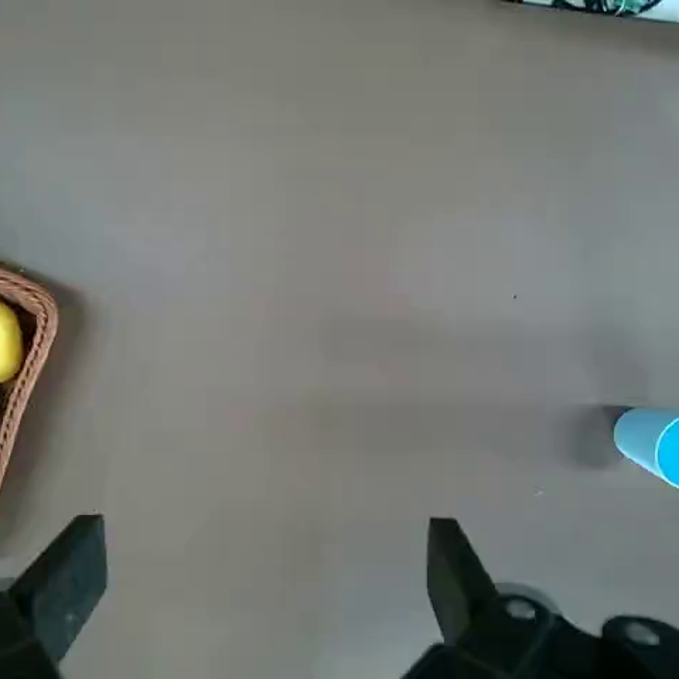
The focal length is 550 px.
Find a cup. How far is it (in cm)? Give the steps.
Location: (675, 449)
Edge pixels: (665, 481), (676, 411)
Span in the image = √((676 - 665)² + (481 - 411)²) = 71 px
Real span ≈ 7.1 cm
Depth = focal length · real span / span in the image = 550 · 7.1 / 71 = 55.0 cm
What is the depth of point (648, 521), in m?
0.636
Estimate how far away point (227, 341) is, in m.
0.575
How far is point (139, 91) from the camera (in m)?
0.543
